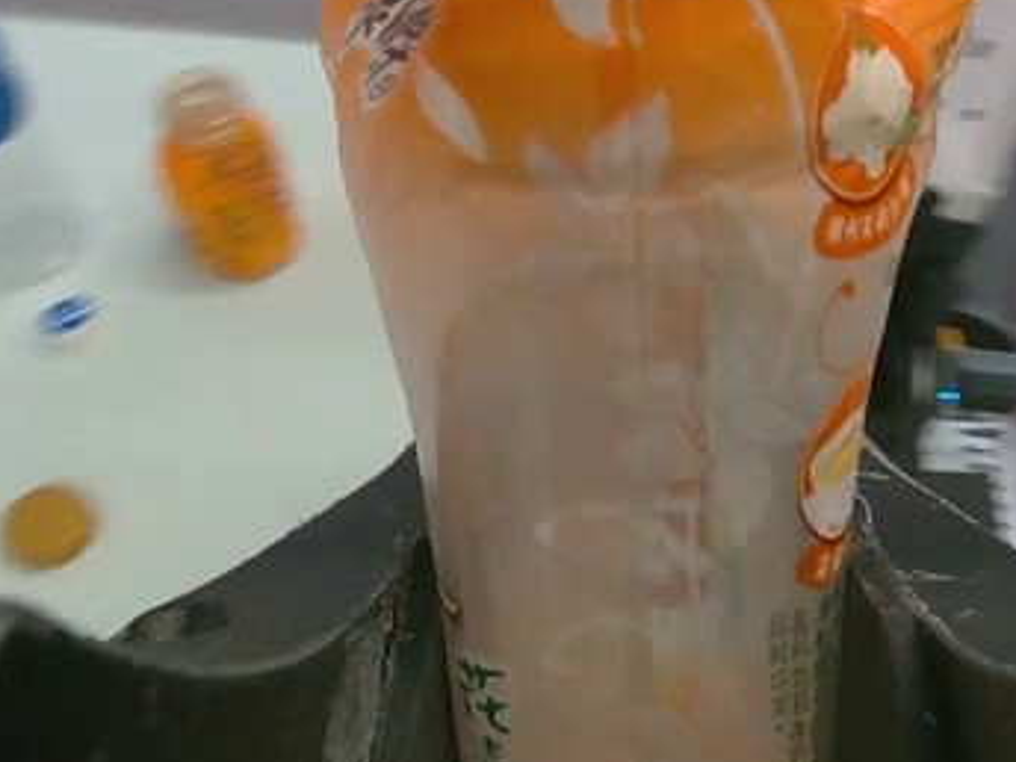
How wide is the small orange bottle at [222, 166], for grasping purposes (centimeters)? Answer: around 6 cm
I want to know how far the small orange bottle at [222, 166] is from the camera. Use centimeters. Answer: around 59 cm
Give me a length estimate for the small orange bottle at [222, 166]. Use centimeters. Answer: around 12 cm
